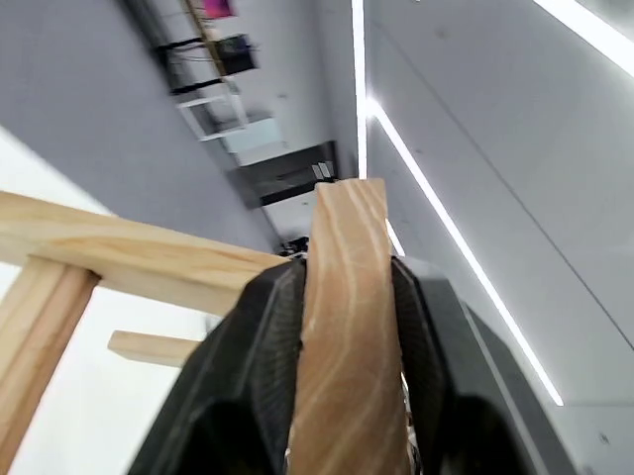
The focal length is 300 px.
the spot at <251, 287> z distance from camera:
7 centimeters
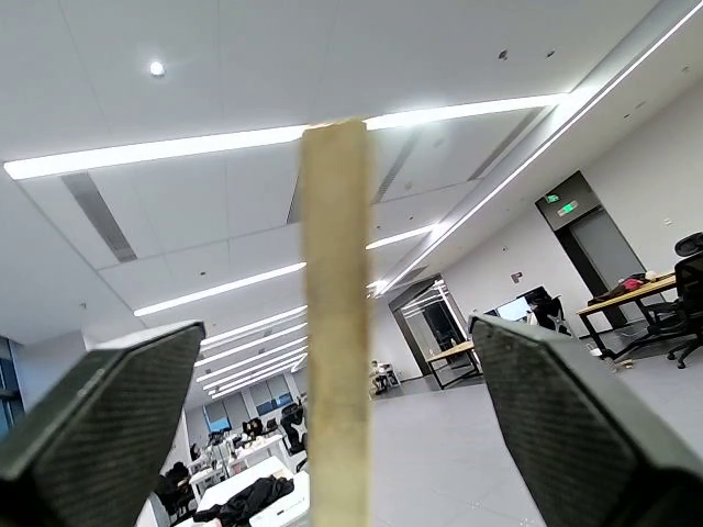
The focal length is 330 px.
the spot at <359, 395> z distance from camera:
7 centimeters
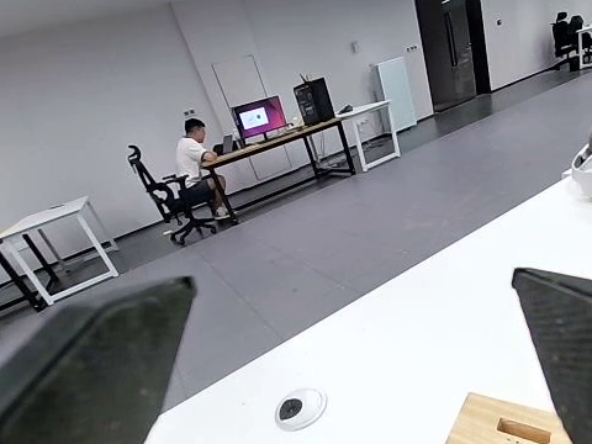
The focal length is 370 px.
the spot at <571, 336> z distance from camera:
7 centimeters
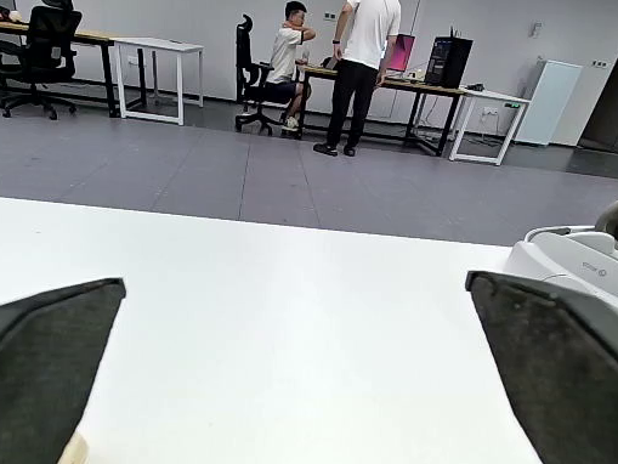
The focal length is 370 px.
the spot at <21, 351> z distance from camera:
6 centimeters
